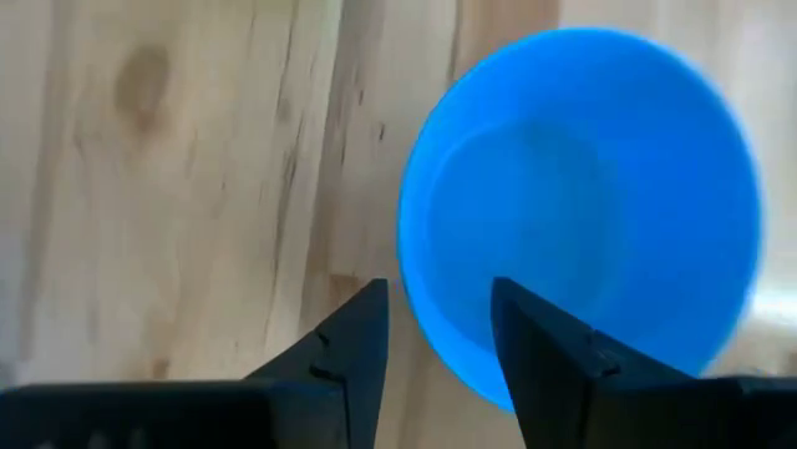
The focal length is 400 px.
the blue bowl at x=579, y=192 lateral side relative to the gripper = right
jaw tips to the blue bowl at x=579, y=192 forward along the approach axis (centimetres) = 6.3
